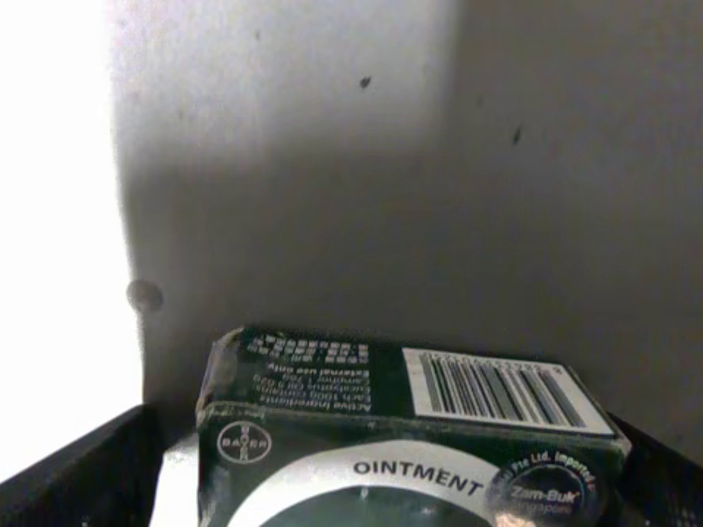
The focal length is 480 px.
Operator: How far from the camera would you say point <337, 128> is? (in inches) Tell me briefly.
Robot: Depth: 3.0 inches.
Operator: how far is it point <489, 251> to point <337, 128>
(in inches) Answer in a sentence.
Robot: It comes to 1.3 inches.
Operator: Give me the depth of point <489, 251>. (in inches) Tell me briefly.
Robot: 3.3 inches, roughly.
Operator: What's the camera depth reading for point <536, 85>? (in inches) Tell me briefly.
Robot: About 2.9 inches.
